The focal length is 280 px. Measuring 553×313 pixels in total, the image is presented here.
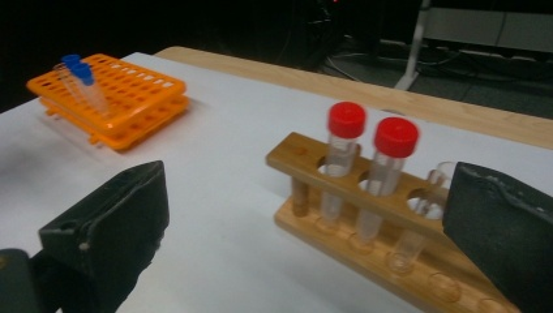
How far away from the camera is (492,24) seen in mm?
1297

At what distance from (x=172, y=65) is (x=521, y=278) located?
0.586 meters

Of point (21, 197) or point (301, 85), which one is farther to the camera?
point (301, 85)

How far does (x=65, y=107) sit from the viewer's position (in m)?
0.373

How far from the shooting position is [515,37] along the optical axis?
4.202ft

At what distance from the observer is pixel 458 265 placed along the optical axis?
199 millimetres

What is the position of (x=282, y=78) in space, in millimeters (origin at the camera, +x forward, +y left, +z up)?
(511, -12, 139)

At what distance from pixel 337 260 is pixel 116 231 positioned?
196 millimetres

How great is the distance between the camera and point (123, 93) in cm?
38.1

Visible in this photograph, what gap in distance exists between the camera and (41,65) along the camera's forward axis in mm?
977

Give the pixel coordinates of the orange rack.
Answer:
[107, 98]

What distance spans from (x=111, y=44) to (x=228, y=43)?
0.633 m

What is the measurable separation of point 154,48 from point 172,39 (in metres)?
0.131

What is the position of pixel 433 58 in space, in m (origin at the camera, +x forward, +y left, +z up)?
(1.781, -0.997, 0.620)

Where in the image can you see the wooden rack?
(364,215)

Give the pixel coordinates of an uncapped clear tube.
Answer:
(410, 245)

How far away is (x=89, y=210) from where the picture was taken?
2.37 inches

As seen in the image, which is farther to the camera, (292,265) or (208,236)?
(208,236)

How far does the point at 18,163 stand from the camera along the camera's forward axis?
0.362 metres

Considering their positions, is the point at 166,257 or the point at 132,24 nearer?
the point at 166,257
